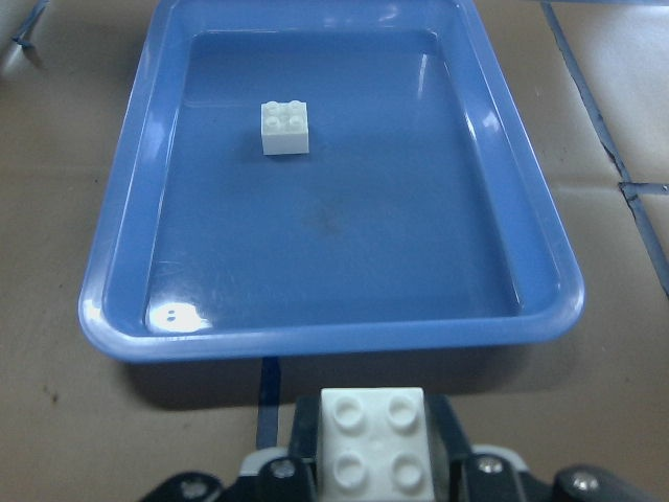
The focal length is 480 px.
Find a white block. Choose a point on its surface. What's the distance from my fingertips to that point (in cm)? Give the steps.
Where the fingertips would meet: pixel (373, 429), depth ≈ 16.0 cm
White block: pixel (284, 126), depth ≈ 33.6 cm
Ahead = object depth − fingertip depth = 33.6 − 16.0 = 17.6 cm
Right of the fingertips ≈ -5.0 cm
Down from the fingertips ≈ -14.5 cm
Total distance = √(ahead² + right² + down²) = √(17.6² + (-5.0)² + (-14.5)²) = 23.3 cm
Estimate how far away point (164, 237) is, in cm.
30.2
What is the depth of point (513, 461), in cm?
11.2
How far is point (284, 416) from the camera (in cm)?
24.0
